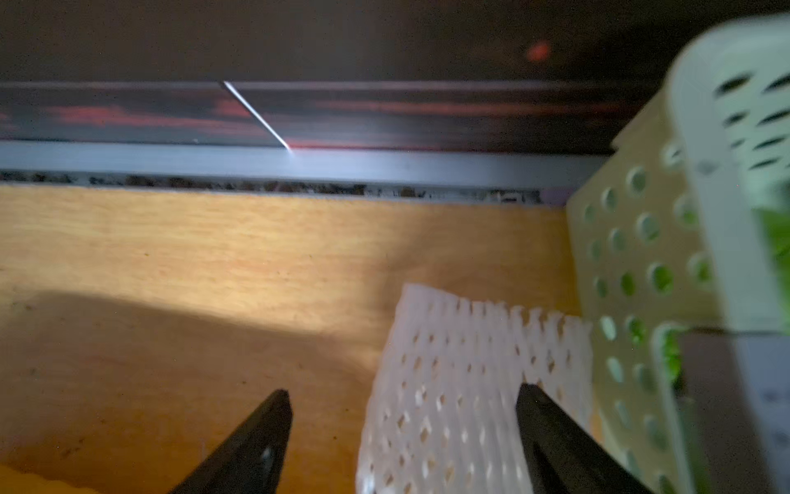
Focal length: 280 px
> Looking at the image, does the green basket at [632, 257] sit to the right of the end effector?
yes
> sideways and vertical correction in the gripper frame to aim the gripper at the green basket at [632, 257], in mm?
right by 81 mm / up by 40 mm
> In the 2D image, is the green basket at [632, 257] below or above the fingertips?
above
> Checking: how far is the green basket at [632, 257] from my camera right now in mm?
98 mm
